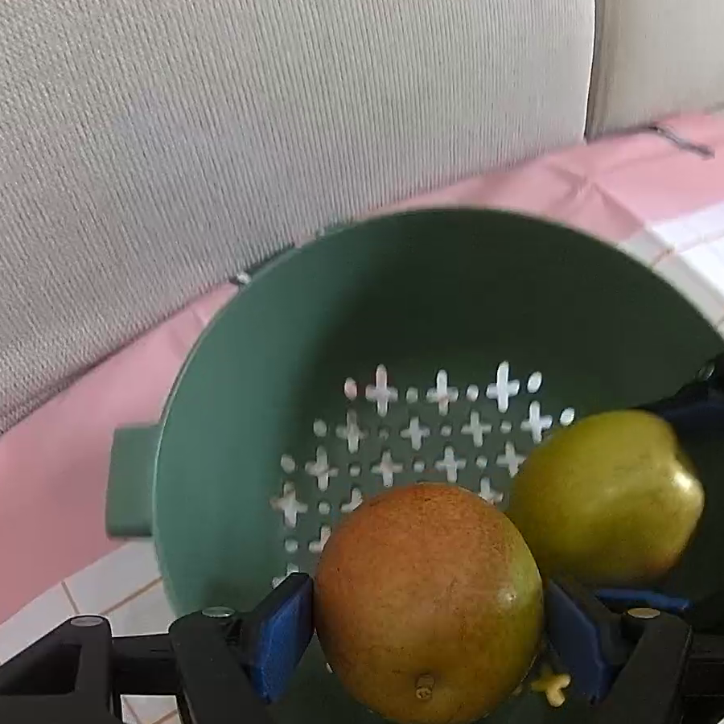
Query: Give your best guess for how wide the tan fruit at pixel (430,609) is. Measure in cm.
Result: 5.1cm
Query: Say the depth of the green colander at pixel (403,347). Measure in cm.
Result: 25.8cm
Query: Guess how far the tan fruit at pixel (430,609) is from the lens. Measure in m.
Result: 0.118m
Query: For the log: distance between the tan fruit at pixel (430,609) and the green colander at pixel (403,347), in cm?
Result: 15.9cm
